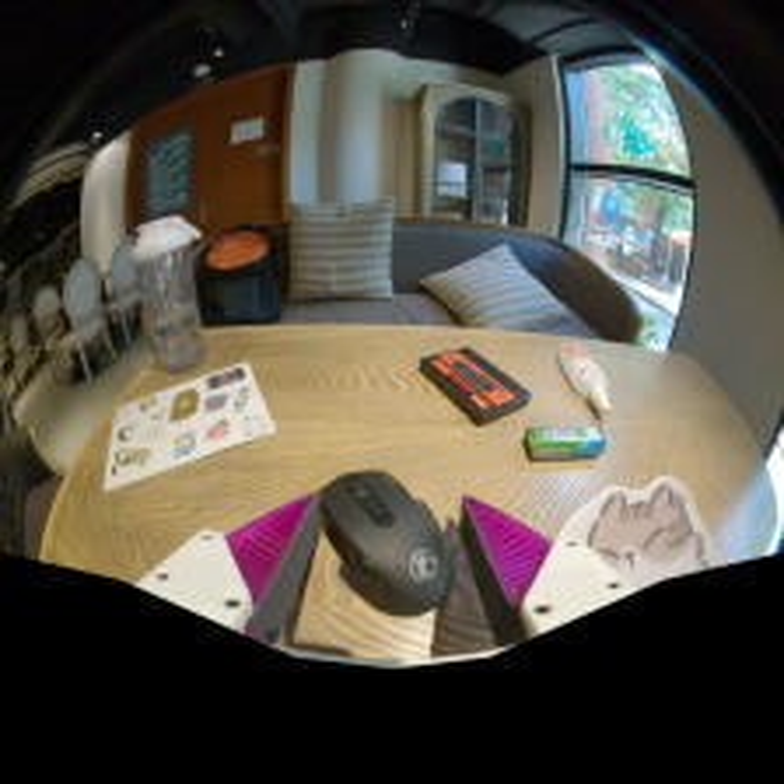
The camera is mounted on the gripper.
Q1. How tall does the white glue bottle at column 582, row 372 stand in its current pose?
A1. Approximately 2.5 cm

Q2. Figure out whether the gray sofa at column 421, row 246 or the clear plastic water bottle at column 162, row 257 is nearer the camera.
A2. The clear plastic water bottle

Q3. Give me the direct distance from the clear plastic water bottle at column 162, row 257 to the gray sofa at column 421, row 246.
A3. Approximately 108.0 cm

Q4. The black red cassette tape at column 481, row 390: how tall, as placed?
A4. Approximately 1.7 cm

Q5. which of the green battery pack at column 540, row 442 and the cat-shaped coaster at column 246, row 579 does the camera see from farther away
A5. The green battery pack

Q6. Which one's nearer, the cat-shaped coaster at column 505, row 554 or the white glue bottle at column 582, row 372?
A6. The cat-shaped coaster

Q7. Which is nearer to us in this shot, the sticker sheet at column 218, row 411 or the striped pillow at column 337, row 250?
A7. The sticker sheet

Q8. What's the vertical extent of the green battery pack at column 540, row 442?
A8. Approximately 2.3 cm

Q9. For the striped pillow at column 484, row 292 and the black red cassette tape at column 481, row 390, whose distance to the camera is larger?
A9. The striped pillow

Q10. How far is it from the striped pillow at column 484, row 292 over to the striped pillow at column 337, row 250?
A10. Approximately 58.5 cm

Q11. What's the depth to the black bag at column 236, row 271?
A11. Approximately 91.4 cm

